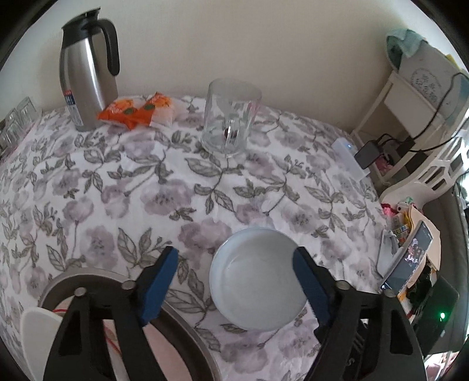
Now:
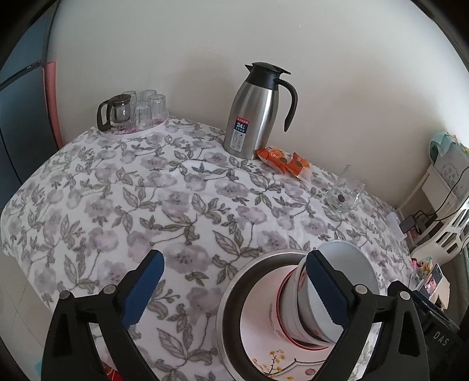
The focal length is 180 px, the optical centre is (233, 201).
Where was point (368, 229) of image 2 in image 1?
[291, 174]
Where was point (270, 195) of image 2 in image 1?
[104, 170]
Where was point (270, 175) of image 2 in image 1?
[115, 138]
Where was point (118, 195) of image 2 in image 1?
[1, 232]
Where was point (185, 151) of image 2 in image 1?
[41, 153]
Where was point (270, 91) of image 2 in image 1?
[86, 40]
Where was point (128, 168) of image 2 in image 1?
[6, 198]
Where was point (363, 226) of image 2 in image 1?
[280, 170]
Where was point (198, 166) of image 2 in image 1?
[44, 166]
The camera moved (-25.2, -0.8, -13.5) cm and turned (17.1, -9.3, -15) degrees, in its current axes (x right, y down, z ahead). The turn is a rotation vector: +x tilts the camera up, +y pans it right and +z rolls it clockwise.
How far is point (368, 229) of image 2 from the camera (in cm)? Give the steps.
Match in image 1: (291, 174)
Lens distortion: too large to triangulate
Depth ~ 42.5 cm
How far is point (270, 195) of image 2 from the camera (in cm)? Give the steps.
Match in image 1: (104, 170)
Lens distortion: too large to triangulate
Depth ~ 42.4 cm
